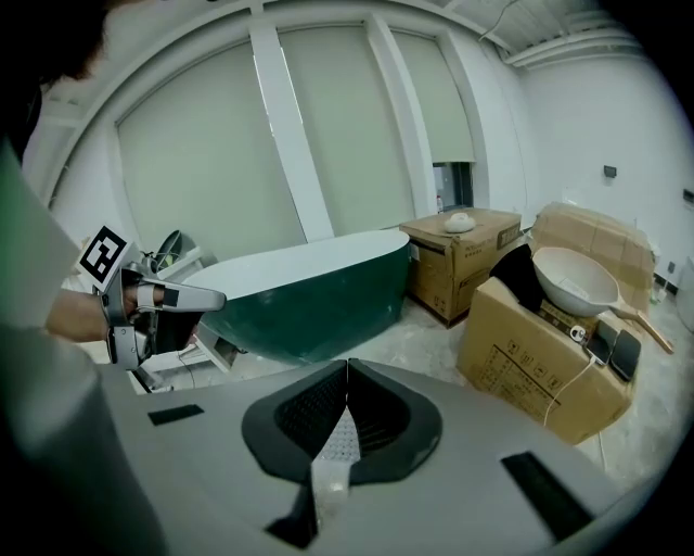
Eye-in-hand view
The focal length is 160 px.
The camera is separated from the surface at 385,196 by 1.268 metres.
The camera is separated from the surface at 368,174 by 1.167 metres.
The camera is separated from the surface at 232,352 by 1.089 metres.
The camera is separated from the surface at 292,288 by 0.568 metres.
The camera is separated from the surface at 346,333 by 0.814 metres.
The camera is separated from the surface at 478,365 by 0.477 metres.
